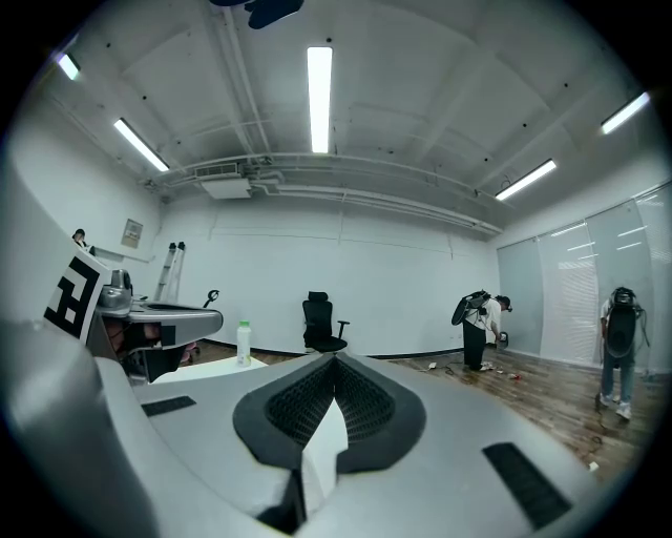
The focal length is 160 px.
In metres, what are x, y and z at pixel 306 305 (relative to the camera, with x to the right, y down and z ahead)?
(-0.476, 0.480, 2.365)

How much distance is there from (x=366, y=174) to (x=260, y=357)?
3.597m

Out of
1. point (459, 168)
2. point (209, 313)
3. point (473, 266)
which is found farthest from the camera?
point (473, 266)

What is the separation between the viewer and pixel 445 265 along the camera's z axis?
9.661 feet

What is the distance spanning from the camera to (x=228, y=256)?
2550 mm

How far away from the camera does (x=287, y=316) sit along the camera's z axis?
2525mm

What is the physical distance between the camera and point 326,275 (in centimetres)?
268.9

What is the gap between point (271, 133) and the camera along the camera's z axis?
1989 mm

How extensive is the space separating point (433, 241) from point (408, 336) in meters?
2.011

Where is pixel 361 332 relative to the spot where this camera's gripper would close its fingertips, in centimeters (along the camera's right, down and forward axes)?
(42.7, 95.5, 250.0)

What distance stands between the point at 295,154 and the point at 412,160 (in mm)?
2214

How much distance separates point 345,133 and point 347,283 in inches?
102.13

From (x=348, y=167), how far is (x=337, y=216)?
908 millimetres

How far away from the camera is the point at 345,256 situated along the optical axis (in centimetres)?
277.2

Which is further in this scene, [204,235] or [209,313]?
[204,235]

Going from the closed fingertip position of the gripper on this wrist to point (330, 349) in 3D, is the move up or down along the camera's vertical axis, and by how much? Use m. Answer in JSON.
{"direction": "down", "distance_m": 0.929}

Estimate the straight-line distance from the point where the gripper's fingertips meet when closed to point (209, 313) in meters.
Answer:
0.124

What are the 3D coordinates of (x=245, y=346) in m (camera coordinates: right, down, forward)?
(-0.391, 0.307, 0.583)

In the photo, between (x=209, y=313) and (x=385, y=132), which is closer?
(x=209, y=313)

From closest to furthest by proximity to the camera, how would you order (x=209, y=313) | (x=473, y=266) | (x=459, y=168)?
(x=209, y=313) < (x=459, y=168) < (x=473, y=266)

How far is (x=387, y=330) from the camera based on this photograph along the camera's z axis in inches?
104.37

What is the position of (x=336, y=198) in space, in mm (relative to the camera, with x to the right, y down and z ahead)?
(-12, -1272, 2498)

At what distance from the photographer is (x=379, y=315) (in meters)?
2.673

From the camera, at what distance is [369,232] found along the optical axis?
2891 mm

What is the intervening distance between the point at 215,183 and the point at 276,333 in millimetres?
2750

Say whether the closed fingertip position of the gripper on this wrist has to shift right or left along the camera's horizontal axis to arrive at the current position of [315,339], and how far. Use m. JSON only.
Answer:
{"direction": "left", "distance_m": 0.305}

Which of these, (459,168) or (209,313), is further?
(459,168)
